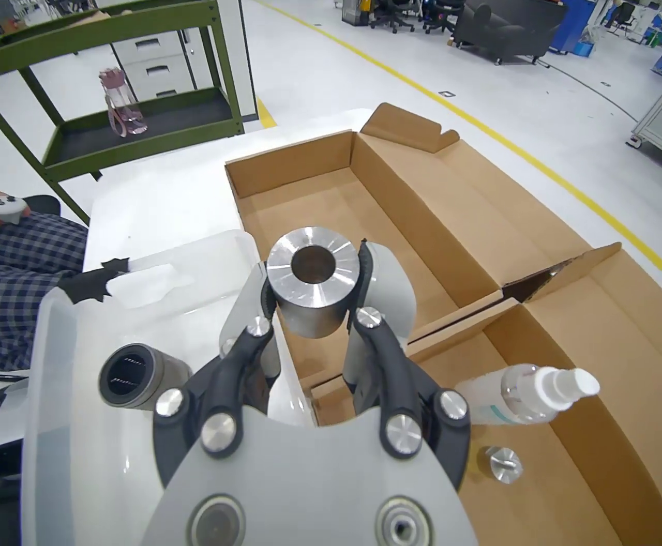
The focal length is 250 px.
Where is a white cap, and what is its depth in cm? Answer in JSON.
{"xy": [552, 389], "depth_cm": 13.4}
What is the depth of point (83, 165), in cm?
75.8
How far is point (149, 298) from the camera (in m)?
0.265
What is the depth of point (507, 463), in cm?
17.3
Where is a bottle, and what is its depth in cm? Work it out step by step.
Location: (520, 393)
Edge pixels: (527, 364), (527, 423)
Span in the image = 423 − 364 = 59 px
Physical span ≈ 3.9 cm
Distance from the camera = focal length × physical span ÷ span in the image = 250 × 3.9 ÷ 59 = 16.5 cm
